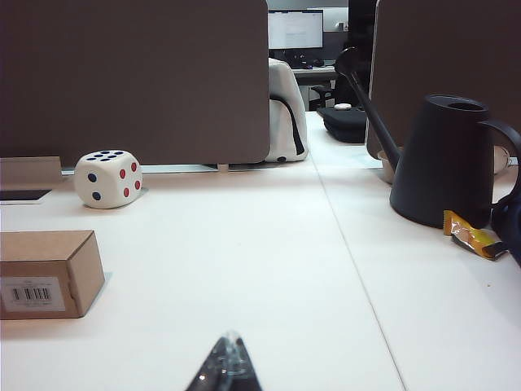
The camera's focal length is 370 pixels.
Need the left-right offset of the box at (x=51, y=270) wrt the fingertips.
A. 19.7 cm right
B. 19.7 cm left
B.
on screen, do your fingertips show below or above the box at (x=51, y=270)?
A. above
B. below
B.
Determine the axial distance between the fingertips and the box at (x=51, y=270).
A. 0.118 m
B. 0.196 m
B.
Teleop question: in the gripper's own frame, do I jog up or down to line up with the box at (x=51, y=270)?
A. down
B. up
A.
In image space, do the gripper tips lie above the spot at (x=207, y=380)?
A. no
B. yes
B.
